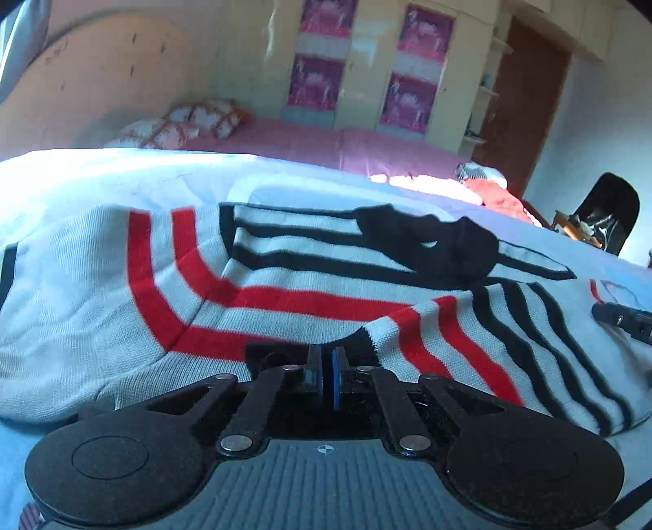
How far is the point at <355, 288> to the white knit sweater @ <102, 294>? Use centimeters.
15.8 cm
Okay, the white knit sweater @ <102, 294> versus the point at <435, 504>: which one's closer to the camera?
the point at <435, 504>
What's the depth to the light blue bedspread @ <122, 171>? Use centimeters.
27.3 cm
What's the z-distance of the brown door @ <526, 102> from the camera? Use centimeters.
224.2 cm
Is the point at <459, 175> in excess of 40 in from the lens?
yes
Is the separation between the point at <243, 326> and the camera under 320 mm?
yes
